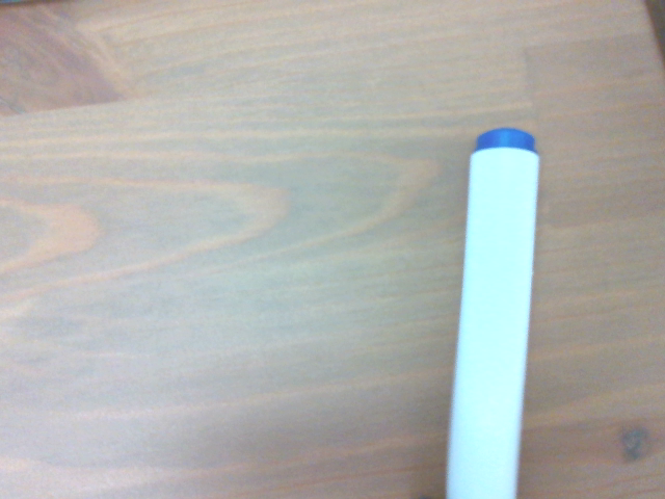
What is the true 3D distance from the marker near [497, 312] to the spot at [190, 51] in cm? Leave out the unit. 10.4
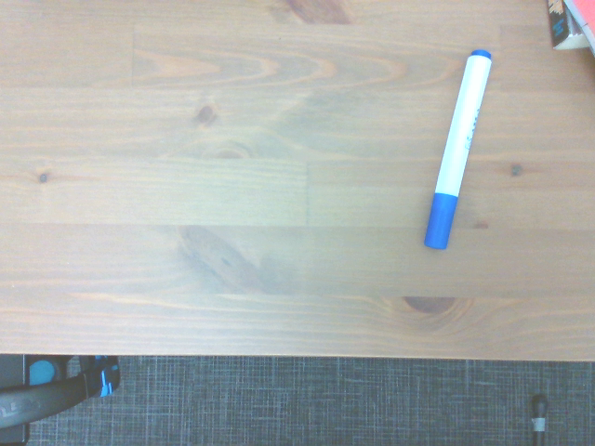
What is the true 3D distance from the spot at [277, 156] to the marker near [456, 150] in cm? Leave out the unit. 11.7
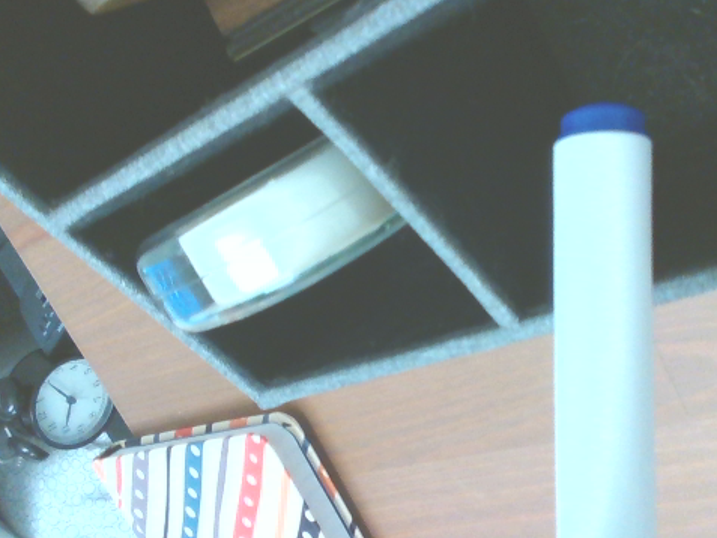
What is the true 3D distance from the spot at [290, 323] to the spot at [490, 202] in cm? Leave out the unit. 8.7
